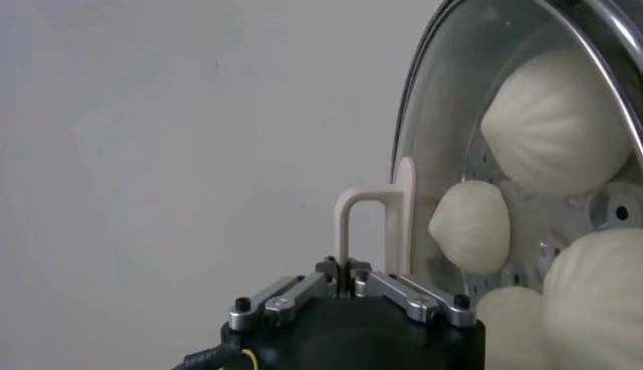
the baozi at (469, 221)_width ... 6.6 cm
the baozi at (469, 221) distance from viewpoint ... 26.0 cm
